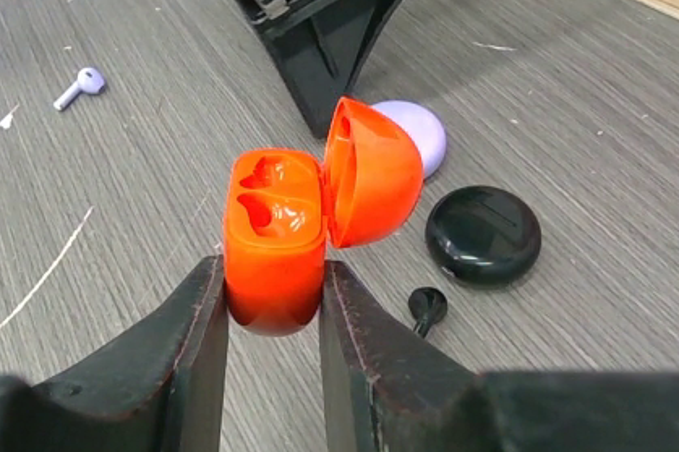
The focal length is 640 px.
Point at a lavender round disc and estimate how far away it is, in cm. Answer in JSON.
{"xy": [423, 125], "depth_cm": 31.2}
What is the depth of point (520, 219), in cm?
27.3
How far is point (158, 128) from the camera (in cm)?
35.9
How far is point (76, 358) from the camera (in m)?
0.276
